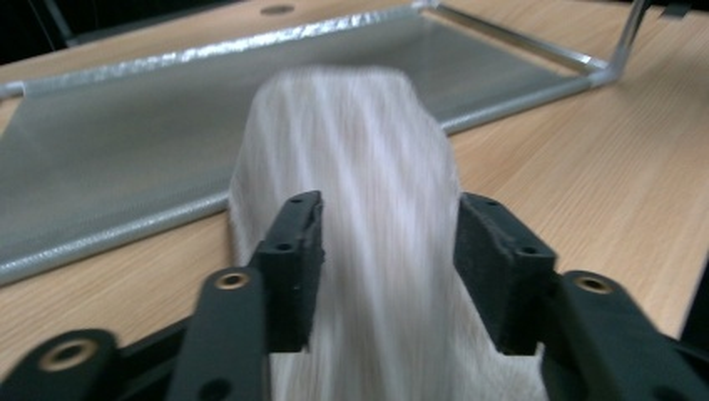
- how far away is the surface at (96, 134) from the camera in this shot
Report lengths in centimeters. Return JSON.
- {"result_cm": 27.7}
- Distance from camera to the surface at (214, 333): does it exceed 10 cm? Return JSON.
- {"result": false}
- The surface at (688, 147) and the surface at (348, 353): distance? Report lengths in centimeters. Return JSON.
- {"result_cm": 25.2}
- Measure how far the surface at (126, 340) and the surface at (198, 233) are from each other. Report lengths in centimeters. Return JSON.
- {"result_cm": 6.3}
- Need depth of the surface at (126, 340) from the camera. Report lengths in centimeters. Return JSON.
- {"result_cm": 14.5}
